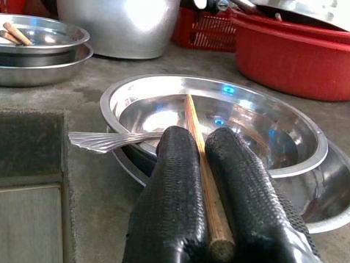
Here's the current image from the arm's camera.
<question>Distance of pixel (43,8) relative to the fork at (113,139)? Reply in plain English.</question>
<answer>626 millimetres</answer>
<question>Check whether the distance from the camera to the fork at (113,139) is below 60 millimetres.</question>
<answer>no</answer>
<question>What's farther from the viewpoint: pixel (13,170) or pixel (273,158)? Reply in plain English.</question>
<answer>Pixel (13,170) is farther.</answer>
<question>how far away is pixel (322,34) from the camera in this shot
Reply in plain English.</question>
<answer>The camera is 380 millimetres from pixel (322,34).</answer>
<question>what's the real distance pixel (273,158) to pixel (296,152)
Reply in plain English.</question>
<answer>About 18 millimetres apart.</answer>
<question>How far off is pixel (120,139) from whoever took this picture? Reply in plain English.</question>
<answer>Maybe 159 millimetres.</answer>
<question>is the camera less than 500 millimetres away from pixel (43,8)</question>
<answer>no</answer>
<question>Pixel (228,2): more than 990 millimetres from the lens or not?</question>
<answer>no</answer>
